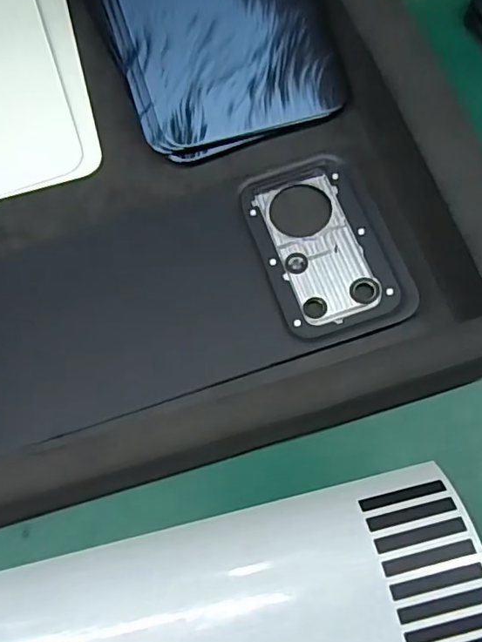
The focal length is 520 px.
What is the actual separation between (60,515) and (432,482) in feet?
0.441

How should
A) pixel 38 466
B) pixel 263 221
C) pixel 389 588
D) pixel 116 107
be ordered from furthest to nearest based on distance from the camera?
pixel 116 107 > pixel 263 221 > pixel 389 588 > pixel 38 466

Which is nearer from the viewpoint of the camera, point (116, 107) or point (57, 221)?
point (57, 221)

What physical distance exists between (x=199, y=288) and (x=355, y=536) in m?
0.100

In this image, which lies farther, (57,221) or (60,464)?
(57,221)

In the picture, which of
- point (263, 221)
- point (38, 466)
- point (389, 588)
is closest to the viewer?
point (38, 466)

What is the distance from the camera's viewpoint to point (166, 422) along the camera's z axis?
0.466ft

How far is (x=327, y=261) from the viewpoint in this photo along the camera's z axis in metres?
0.189

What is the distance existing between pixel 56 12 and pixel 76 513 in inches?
8.42

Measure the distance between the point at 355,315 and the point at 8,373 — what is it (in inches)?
4.68

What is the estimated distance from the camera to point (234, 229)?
19.7cm

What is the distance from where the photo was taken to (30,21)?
0.244 metres

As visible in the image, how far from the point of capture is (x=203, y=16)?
215 mm

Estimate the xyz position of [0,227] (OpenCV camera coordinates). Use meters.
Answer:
(-0.091, -0.034, 0.203)

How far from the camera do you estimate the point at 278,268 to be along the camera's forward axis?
0.189m

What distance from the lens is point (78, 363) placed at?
18.0cm

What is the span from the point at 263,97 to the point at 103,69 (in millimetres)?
74

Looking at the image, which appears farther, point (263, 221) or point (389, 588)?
point (263, 221)

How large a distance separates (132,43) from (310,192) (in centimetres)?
8.6

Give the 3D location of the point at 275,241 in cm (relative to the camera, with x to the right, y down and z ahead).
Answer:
(1.2, -2.7, 19.4)

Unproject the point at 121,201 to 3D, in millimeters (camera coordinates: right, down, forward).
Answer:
(-45, -44, 206)

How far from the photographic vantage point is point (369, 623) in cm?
15.5

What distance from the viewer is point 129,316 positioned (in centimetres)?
18.6
